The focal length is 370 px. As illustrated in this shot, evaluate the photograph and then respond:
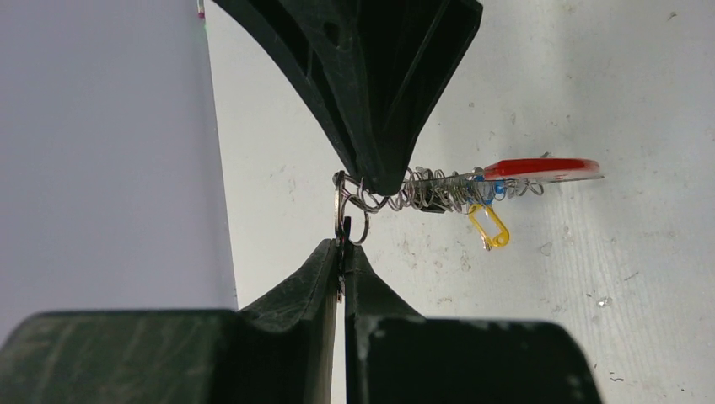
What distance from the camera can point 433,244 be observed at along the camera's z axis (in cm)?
40.1

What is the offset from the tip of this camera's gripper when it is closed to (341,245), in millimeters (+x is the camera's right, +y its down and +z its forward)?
(0, -2, -14)

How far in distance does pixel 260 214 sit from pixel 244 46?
0.294 m

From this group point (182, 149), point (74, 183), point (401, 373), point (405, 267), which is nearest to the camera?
point (401, 373)

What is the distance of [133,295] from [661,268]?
2.276ft

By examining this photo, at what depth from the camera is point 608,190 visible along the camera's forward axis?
0.290m

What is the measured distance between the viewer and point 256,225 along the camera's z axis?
2.096ft

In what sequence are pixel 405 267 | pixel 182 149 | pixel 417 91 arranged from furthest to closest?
pixel 182 149 → pixel 405 267 → pixel 417 91

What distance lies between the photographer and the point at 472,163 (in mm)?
366

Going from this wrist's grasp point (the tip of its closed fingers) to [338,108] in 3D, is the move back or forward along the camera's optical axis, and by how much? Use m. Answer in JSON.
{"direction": "back", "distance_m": 0.022}

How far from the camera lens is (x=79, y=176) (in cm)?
56.8

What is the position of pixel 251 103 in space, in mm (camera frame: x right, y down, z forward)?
(-180, -178, 631)

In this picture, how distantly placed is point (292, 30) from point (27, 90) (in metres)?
0.636

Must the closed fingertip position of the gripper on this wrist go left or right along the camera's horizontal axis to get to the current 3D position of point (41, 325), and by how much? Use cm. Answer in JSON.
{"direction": "left", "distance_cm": 2.4}

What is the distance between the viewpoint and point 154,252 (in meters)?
0.638

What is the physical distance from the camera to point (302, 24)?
0.330 feet

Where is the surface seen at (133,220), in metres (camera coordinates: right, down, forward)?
(-0.379, 0.025, 0.618)

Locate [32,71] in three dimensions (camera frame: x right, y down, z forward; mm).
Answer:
(-484, -202, 541)

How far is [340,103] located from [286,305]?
72 mm

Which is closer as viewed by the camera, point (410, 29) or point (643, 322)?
point (410, 29)

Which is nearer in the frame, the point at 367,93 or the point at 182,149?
the point at 367,93

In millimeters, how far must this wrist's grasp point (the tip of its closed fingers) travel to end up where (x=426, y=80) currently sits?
74

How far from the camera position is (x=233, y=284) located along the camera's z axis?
720 millimetres

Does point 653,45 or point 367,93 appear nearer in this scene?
point 367,93

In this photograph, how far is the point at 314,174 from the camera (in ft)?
1.735

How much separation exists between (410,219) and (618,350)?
22.2cm

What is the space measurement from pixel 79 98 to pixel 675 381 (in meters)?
0.810
